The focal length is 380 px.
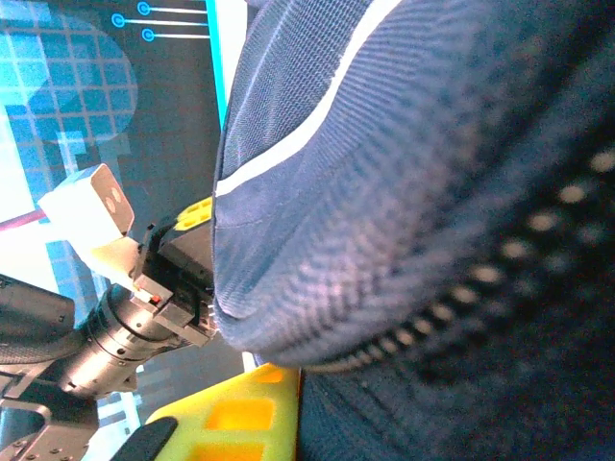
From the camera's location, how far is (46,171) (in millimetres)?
558

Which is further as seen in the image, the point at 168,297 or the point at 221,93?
the point at 221,93

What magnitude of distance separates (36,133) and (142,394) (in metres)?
0.498

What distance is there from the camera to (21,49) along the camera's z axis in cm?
51.0

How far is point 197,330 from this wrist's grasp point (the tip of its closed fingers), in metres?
0.178

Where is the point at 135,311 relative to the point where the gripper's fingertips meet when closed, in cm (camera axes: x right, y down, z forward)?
(-12.3, 2.0, 16.9)

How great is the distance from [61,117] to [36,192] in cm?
11.8

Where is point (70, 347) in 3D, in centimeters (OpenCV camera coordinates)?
(-17.1, 8.1, 26.6)

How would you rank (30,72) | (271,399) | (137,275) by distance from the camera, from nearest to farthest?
(271,399) → (137,275) → (30,72)

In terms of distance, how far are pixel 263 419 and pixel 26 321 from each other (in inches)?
9.83

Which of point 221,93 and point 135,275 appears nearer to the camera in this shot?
point 135,275

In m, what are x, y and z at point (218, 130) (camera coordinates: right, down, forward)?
(-0.159, -0.184, 0.663)

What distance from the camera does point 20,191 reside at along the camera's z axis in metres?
0.549

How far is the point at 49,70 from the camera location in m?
0.530

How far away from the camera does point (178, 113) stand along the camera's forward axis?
626 mm

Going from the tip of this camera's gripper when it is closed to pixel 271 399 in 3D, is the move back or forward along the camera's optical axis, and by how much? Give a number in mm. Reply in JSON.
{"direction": "back", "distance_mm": 24}

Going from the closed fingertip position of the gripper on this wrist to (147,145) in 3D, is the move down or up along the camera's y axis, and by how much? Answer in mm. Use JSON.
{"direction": "up", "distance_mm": 181}

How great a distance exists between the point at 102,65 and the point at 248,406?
640 millimetres

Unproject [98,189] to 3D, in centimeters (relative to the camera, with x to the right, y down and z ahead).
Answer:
(-13.0, -2.8, 23.0)

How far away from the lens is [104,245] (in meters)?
0.240

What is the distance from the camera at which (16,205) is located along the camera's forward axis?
55.1 cm

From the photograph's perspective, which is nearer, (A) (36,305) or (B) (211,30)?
(A) (36,305)

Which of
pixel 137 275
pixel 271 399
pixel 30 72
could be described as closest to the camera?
pixel 271 399

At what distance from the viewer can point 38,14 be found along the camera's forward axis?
0.510 meters

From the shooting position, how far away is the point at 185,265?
0.854ft

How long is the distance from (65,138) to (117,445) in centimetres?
57.9

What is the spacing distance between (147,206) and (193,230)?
443mm
